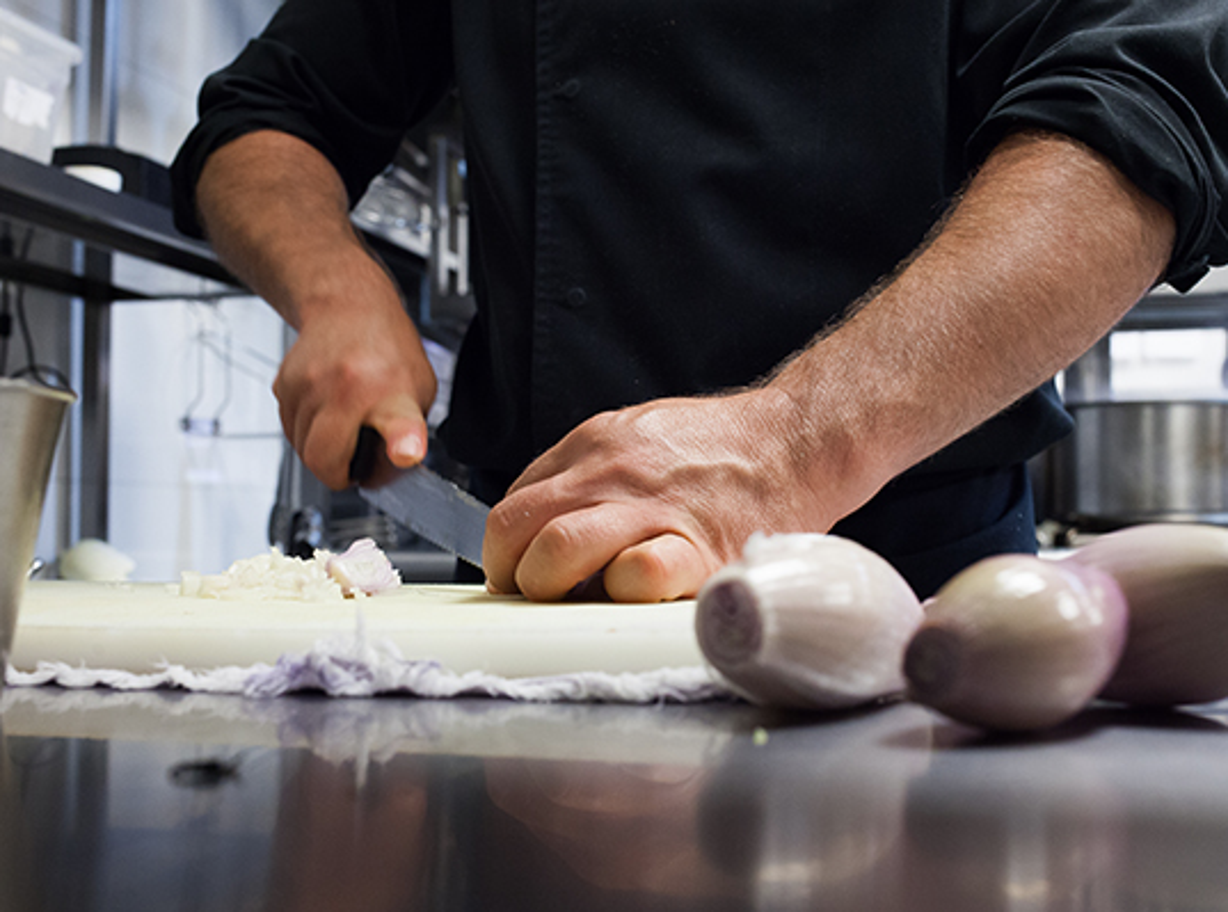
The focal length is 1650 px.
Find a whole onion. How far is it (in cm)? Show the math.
Pixel: (808, 622)
Opposite edges: (696, 613), (913, 629)
Size in the image = √((913 - 696)² + (629 - 613)²) = 218 px
True size ≈ 7.2 cm
Distance from the camera = focal length × true size / size in the image = 1650 × 7.2 / 218 = 54.5 cm
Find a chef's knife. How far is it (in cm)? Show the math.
Pixel: (419, 499)
Opposite edges: (355, 453), (481, 545)
Size in the image = √((481 - 355)² + (545 - 453)²) = 156 px
True size ≈ 9.9 cm
Distance from the camera = focal length × true size / size in the image = 1650 × 9.9 / 156 = 104.7 cm
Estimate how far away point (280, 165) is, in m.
1.258
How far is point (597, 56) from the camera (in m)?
1.144
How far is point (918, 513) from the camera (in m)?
1.066
